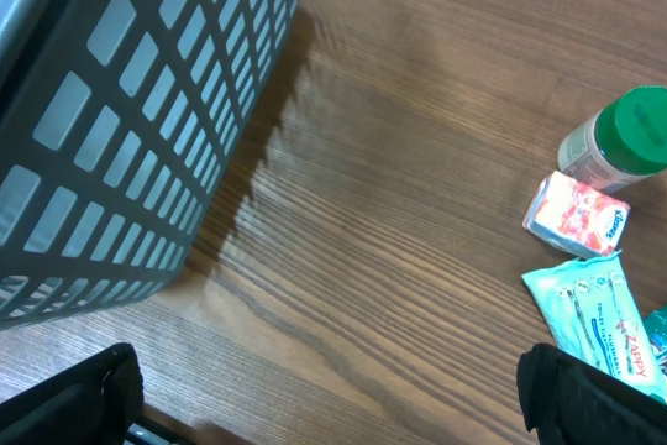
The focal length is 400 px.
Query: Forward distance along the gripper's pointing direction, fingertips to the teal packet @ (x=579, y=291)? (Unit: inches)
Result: The teal packet @ (x=579, y=291) is 7.9 inches ahead.
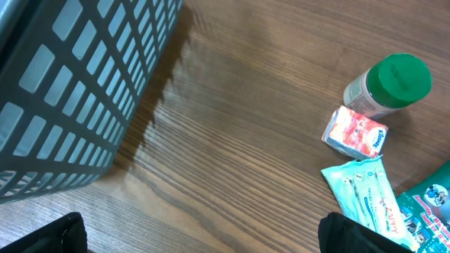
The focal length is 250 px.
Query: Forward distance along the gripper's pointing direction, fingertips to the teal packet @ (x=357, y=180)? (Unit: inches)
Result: The teal packet @ (x=357, y=180) is 7.9 inches ahead.
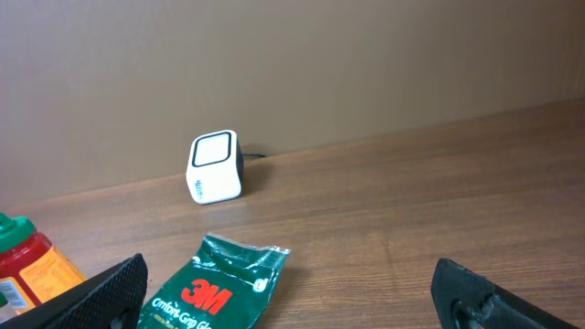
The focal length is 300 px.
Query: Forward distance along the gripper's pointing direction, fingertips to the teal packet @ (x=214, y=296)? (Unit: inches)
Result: The teal packet @ (x=214, y=296) is 5.9 inches ahead.
